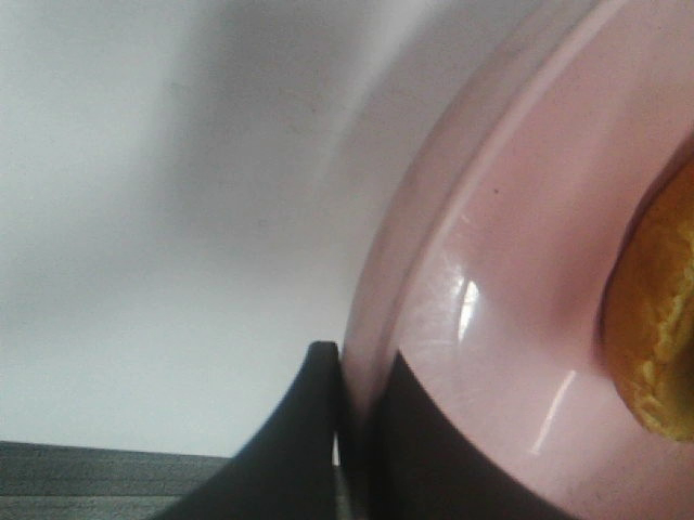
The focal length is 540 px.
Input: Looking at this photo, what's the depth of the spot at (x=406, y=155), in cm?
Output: Roughly 17.9 cm from the viewpoint.
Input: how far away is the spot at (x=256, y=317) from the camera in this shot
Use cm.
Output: Around 17.7 cm.
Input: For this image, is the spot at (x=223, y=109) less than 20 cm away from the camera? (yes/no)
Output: yes
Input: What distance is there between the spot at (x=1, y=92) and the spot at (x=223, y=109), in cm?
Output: Roughly 5.1 cm in a straight line.
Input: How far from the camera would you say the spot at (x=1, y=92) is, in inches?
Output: Maybe 4.9 in.
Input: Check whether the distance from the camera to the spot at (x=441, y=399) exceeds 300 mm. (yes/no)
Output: no
